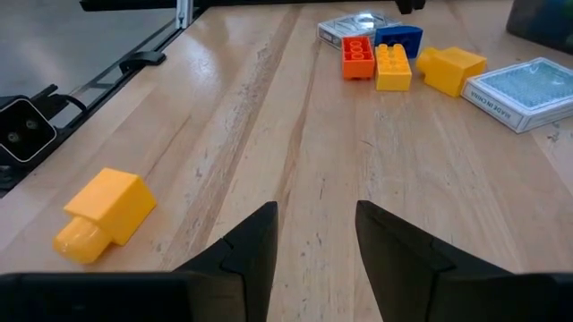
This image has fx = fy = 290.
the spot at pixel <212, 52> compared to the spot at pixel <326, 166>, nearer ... The spot at pixel <326, 166>.
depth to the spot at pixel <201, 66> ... 14.7 inches.
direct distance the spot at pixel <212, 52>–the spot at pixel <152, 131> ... 6.8 inches.
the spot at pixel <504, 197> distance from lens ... 7.7 inches.
